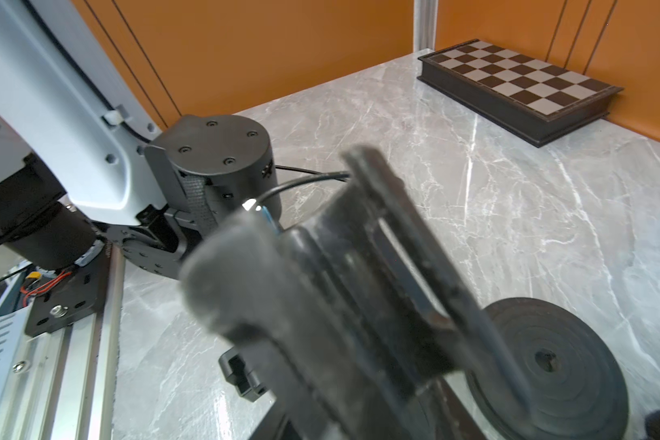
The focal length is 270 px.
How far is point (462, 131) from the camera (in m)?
0.447
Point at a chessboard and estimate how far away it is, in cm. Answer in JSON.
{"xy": [541, 100], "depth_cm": 41.0}
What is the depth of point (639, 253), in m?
0.277
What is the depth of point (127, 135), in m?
0.171
